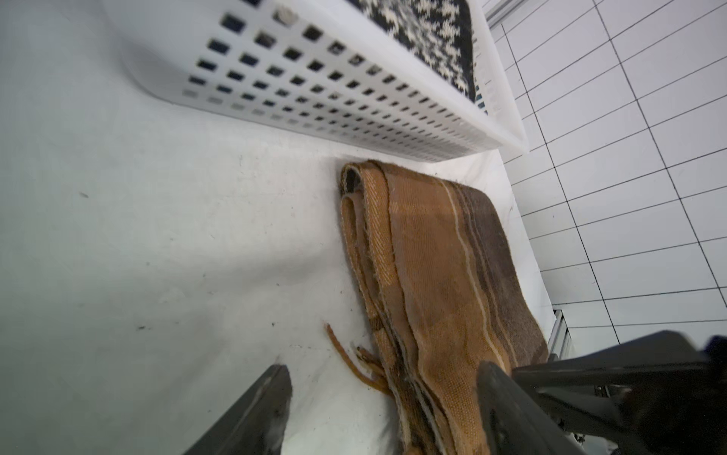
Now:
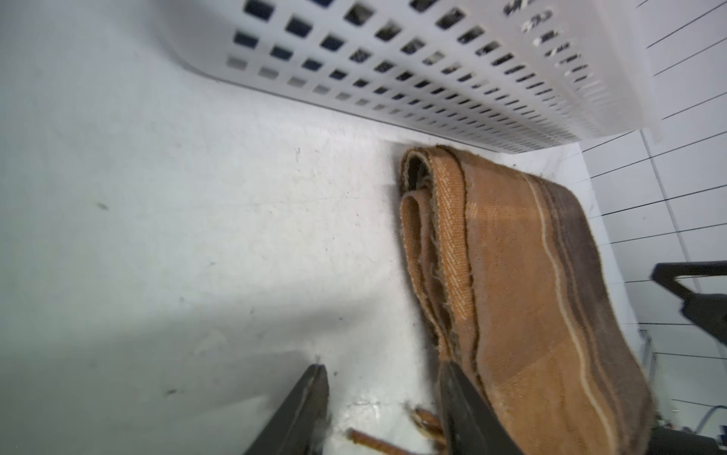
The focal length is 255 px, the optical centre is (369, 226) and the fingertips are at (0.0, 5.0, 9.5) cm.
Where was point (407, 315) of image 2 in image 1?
[336, 285]
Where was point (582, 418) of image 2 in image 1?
[480, 355]
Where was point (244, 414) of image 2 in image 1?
[200, 346]
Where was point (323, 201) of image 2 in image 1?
[262, 196]
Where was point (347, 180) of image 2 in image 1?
[283, 181]
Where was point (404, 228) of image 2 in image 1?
[344, 221]
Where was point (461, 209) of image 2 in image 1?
[385, 207]
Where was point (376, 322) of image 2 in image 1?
[308, 289]
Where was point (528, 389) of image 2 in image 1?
[439, 334]
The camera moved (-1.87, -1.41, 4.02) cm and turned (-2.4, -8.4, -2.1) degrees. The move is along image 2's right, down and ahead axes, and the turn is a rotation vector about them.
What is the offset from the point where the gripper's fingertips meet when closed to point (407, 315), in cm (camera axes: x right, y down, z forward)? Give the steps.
Match in image 1: (336, 285)
Lens distortion: small
With the camera's turn undone = (336, 285) rotated by (2.4, 8.4, 2.1) degrees = (372, 273)
Shift in y = 273 - 315 = -42 px
Pixels from centre = 273 - 226 = 47 px
Depth = (focal length × move down - pixels from centre × move ahead) / shift = (255 × (-1.41) - 47 × 4.02) / (-42) = (-359.55 - 188.94) / (-42) = -548.49 / (-42) = 13.1 cm
Right of the camera ≈ 2.0 cm
Down from the camera ≈ 4.3 cm
Offset = (right, down, depth) - fingertips = (2.0, 4.3, 13.1) - (0.0, 5.0, 9.5) = (2.0, -0.7, 3.6) cm
Between the fingers? no
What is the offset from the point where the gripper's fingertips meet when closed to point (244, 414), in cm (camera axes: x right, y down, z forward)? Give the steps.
Match in image 1: (200, 346)
Lens distortion: small
With the camera's turn undone = (200, 346) rotated by (2.4, 8.4, 2.1) degrees = (248, 319)
Shift in y = 319 - 414 = -95 px
Pixels from centre = 319 - 226 = 93 px
Depth = (focal length × move down - pixels from centre × move ahead) / shift = (255 × (-1.41) - 93 × 4.02) / (-95) = (-359.55 - 373.86) / (-95) = -733.41 / (-95) = 7.7 cm
Right of the camera ≈ -3.8 cm
Down from the camera ≈ 5.4 cm
Offset = (right, down, depth) - fingertips = (-3.8, 5.4, 7.7) - (0.0, 5.0, 9.5) = (-3.8, 0.4, -1.8) cm
Between the fingers? maybe
